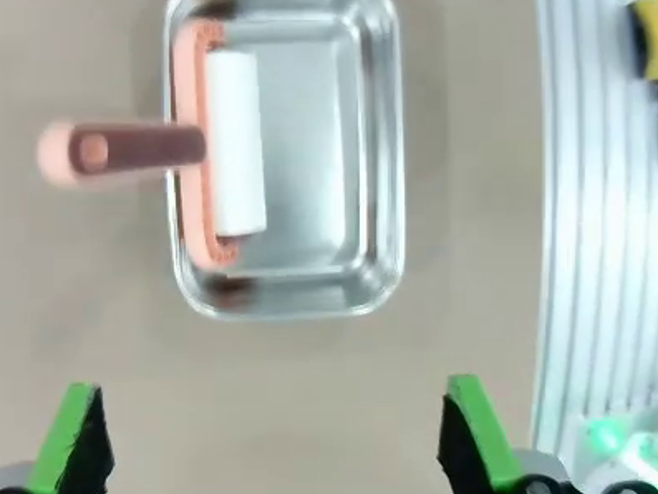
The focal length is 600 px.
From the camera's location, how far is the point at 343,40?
362 millimetres

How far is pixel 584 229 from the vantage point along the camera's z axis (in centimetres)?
56.8

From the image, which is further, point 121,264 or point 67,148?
point 121,264

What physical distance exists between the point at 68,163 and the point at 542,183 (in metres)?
0.312

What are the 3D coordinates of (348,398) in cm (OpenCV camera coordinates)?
(1.5, 10.4, 40.4)

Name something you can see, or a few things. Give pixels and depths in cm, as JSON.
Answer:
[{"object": "roller handle", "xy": [116, 148], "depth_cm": 23.1}]

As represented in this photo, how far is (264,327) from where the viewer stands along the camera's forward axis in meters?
0.387

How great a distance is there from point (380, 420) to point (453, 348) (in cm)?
7.1

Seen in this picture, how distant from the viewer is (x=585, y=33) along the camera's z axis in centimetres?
53.8

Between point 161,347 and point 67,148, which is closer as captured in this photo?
point 67,148

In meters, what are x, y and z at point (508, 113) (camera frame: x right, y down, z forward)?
(0.122, -0.088, 0.387)

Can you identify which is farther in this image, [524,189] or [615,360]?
[615,360]

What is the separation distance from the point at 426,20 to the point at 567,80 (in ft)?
0.794

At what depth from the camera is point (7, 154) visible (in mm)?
345

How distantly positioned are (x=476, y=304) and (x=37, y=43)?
339mm

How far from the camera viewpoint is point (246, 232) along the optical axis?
13.10 inches

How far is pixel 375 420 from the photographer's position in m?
0.410

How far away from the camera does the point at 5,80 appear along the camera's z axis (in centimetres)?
33.7
